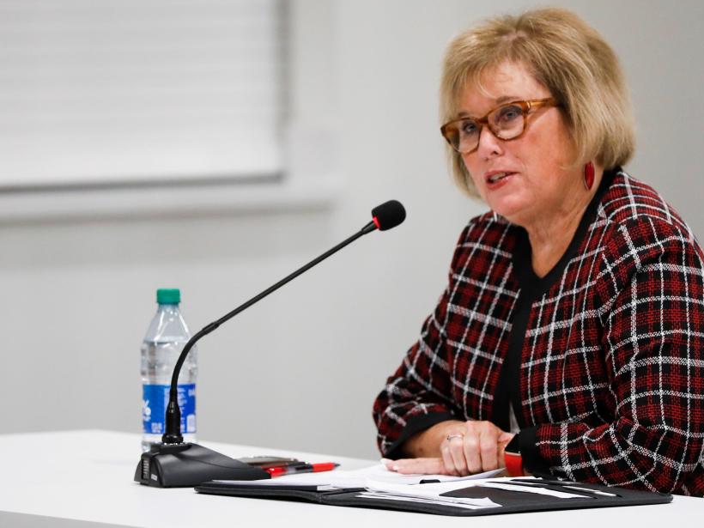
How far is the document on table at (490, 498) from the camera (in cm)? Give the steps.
Endpoints: (362, 493), (574, 493)
Actual size ≈ 21.9 cm
Size in pixels = 574 - 362 = 212 px
Focal length ≈ 4940 px
Depth = focal length · actual size / size in pixels = 4940 · 21.9 / 212 = 510.3 cm
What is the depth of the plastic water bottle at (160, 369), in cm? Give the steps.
Endpoints: (160, 288), (160, 442)
Actual size ≈ 17.5 cm
Size in pixels = 442 - 288 = 154 px
Depth = focal length · actual size / size in pixels = 4940 · 17.5 / 154 = 561.4 cm
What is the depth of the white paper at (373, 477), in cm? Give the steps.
Endpoints: (212, 482), (500, 469)
Actual size ≈ 30.5 cm
Size in pixels = √((500 - 212)² + (482 - 469)²) = 288 px
Depth = focal length · actual size / size in pixels = 4940 · 30.5 / 288 = 523.2 cm
